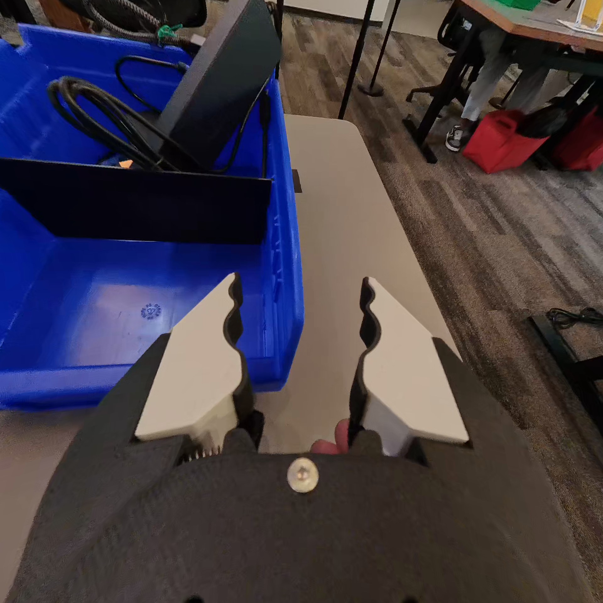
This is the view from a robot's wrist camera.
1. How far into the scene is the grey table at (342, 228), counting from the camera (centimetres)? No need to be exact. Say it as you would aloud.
twenty-nine centimetres
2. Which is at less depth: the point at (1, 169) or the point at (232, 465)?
the point at (232, 465)
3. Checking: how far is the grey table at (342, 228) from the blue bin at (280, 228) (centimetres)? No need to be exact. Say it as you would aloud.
sixteen centimetres
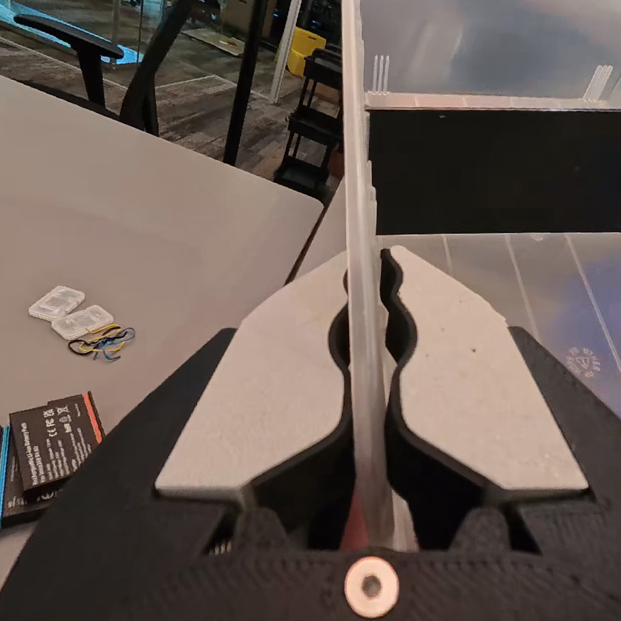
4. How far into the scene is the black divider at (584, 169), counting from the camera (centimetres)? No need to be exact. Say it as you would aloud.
seventeen centimetres
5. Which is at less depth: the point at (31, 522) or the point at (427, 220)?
the point at (427, 220)
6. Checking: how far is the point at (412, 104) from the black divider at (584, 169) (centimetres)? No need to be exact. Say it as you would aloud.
fourteen centimetres
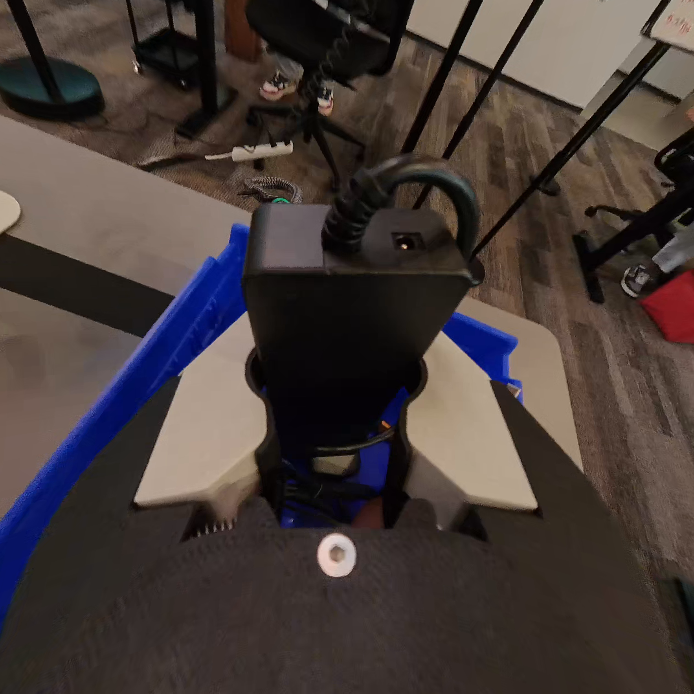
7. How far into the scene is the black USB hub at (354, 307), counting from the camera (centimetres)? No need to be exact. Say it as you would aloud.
seven centimetres
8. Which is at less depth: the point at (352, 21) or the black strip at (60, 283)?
the black strip at (60, 283)
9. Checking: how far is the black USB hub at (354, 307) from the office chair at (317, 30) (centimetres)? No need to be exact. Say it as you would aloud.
one hundred sixty-seven centimetres
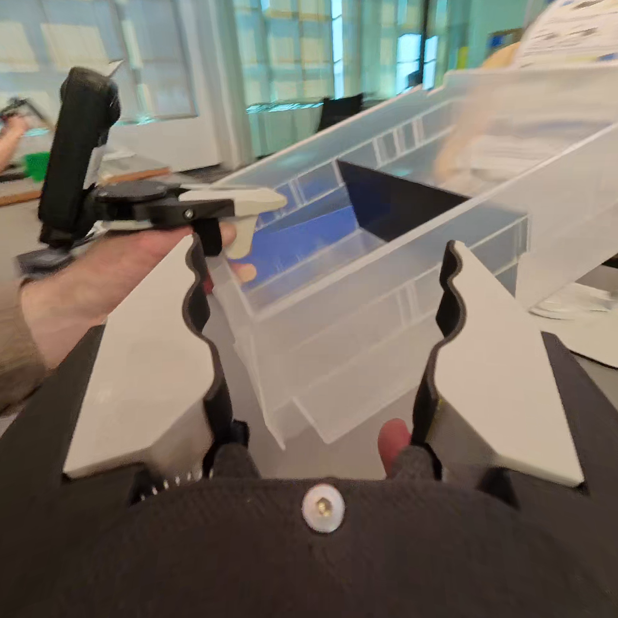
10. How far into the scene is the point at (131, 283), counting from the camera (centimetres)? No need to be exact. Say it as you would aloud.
twenty-six centimetres
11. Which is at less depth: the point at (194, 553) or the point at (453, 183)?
the point at (194, 553)
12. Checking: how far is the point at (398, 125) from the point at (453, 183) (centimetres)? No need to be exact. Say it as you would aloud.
nine centimetres
